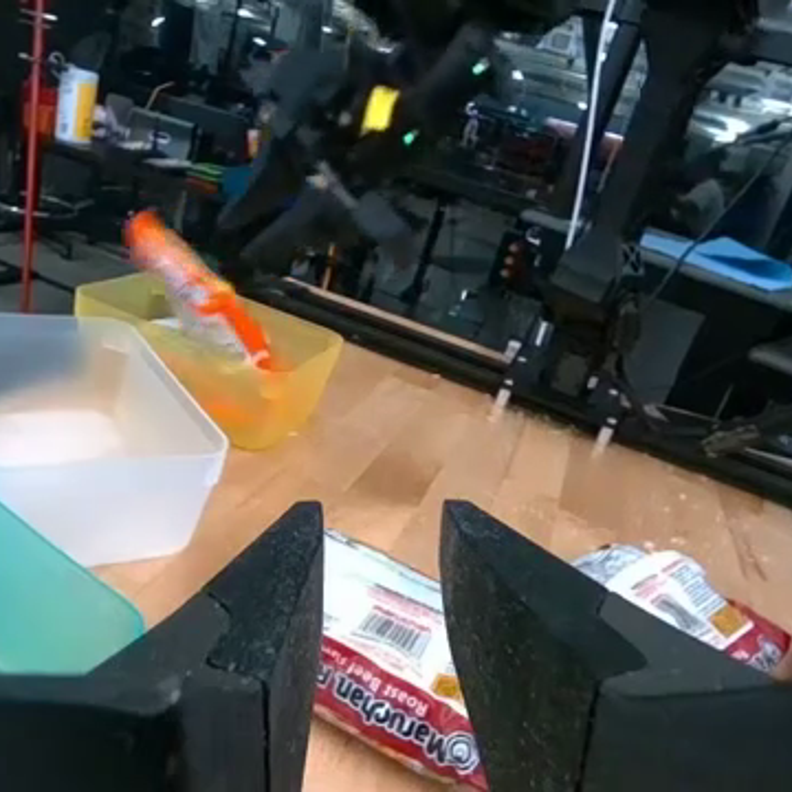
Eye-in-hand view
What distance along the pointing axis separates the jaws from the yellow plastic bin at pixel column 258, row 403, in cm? Roughly 38.6 cm ahead of the tips.
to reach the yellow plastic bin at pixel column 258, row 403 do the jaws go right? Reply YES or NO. NO
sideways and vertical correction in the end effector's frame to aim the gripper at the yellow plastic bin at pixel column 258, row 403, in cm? You'd move 5.0 cm to the left and 12.0 cm down.
